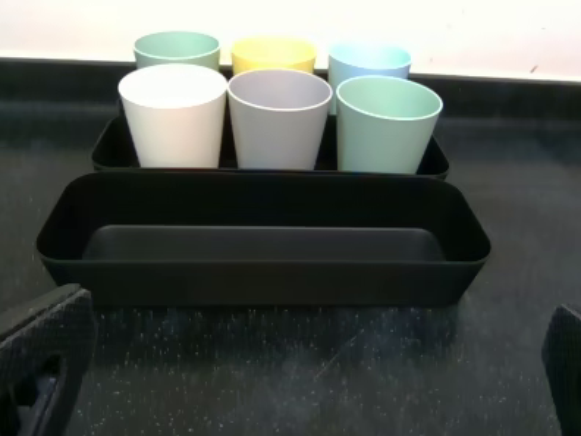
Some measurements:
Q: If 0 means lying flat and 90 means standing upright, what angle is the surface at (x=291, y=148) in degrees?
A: 87
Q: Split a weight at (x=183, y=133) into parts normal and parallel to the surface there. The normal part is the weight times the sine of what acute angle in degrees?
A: 6
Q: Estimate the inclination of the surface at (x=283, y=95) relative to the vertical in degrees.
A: 24
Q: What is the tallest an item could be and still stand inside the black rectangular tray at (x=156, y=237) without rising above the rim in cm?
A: 4
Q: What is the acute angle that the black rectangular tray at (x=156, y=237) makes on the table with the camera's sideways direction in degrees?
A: 4
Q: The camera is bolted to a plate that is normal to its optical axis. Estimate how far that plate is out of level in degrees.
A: 52
